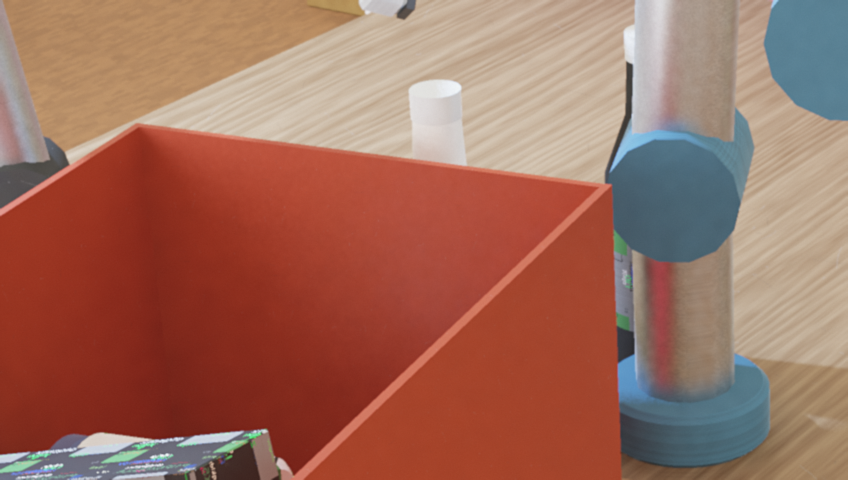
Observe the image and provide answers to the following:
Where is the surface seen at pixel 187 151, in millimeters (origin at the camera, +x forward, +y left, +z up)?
(1403, 137, 51)

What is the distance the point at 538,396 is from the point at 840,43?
0.24 metres

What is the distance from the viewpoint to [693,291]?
1425 millimetres

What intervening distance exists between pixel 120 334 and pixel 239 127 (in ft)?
2.02

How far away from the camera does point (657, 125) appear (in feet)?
4.55

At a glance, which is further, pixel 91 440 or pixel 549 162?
pixel 549 162

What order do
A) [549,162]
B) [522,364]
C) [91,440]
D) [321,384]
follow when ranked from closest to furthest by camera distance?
[522,364]
[91,440]
[321,384]
[549,162]

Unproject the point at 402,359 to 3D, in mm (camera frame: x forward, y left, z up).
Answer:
(1392, 12, -68)

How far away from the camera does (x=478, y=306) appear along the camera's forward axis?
1162 millimetres

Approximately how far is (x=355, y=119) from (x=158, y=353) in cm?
59.1

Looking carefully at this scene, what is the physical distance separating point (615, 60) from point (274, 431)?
0.76m

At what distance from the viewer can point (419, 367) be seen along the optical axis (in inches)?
43.56

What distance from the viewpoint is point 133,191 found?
141.6cm

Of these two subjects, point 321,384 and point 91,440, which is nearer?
point 91,440

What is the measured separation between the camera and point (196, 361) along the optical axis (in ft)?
4.80

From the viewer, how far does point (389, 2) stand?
1.47 meters

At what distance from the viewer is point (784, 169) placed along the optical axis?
73.48 inches

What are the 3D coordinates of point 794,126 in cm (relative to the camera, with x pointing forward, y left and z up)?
(194.7, -29.7, 9.1)

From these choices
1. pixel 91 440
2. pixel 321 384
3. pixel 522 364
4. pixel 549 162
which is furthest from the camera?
pixel 549 162

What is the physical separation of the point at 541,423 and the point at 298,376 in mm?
230

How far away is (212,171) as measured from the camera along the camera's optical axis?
4.596 feet

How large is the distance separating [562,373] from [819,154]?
68.5cm
